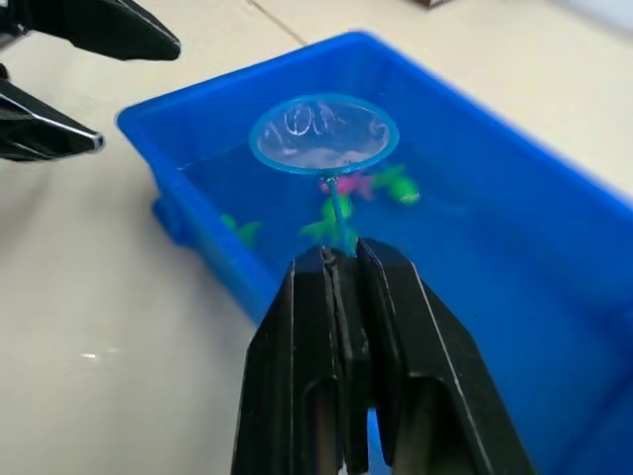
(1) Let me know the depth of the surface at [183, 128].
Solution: 24cm
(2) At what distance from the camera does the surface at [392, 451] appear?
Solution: 6cm
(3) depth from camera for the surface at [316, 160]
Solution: 20cm
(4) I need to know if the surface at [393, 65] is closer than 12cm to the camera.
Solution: No
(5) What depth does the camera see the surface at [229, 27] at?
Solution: 43cm
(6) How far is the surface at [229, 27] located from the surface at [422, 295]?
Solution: 45cm
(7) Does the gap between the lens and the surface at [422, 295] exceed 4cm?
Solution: Yes
